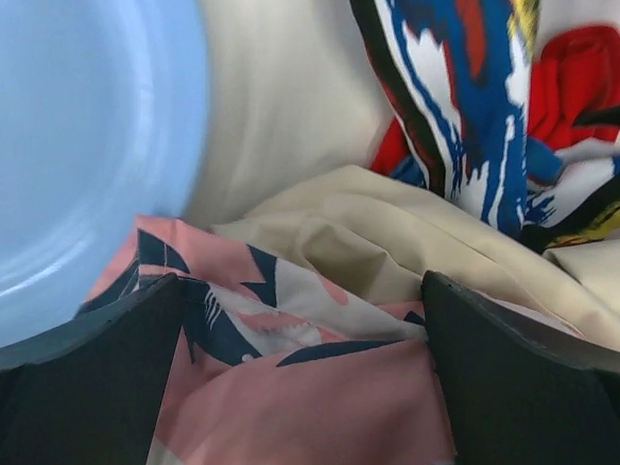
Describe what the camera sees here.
A dark gripper finger reaches in from each lower corner, with a pink, navy and white patterned cloth between them. Beige fabric lies behind it, and a brightly coloured cloth in blue, red, white and yellow is at the upper right. Part of a smooth, light blue round object fills the left side, on a pale surface.
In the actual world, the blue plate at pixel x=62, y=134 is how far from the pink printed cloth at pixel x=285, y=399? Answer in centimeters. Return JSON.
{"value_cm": 11.9}
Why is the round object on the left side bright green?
It isn't green; the round object on the left is light blue.
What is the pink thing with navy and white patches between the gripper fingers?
A patterned cloth
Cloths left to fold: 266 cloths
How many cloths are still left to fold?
266 cloths
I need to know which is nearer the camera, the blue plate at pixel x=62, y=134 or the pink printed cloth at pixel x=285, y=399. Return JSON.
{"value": "pink printed cloth"}
